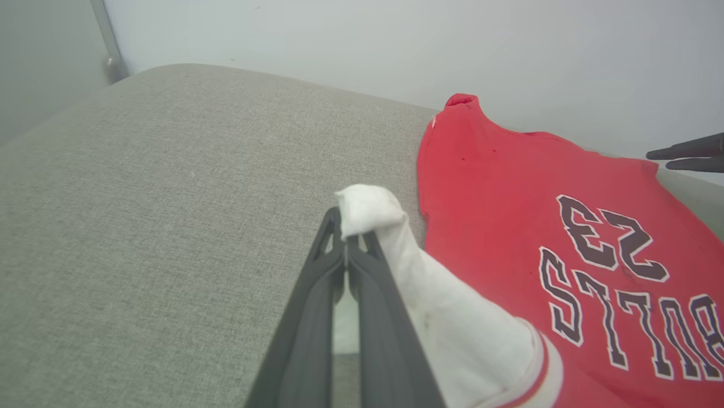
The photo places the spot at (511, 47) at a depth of 51.3 centimetres.
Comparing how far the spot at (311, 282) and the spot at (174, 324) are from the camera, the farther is the spot at (174, 324).
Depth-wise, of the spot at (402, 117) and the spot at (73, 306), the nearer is the spot at (73, 306).
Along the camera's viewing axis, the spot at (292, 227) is 21.4 centimetres out.
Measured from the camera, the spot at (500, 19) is 48.7 centimetres away.
